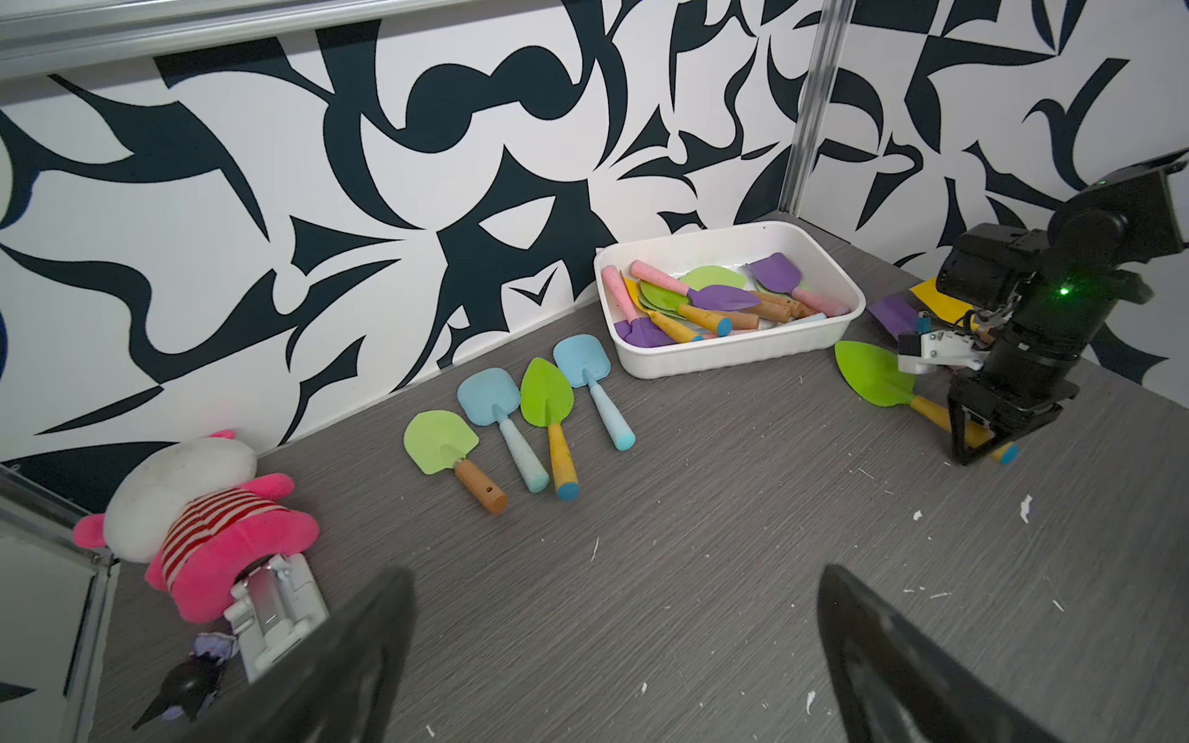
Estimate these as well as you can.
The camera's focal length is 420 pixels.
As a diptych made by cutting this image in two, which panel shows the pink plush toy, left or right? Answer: left
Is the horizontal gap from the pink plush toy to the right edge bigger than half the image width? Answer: yes
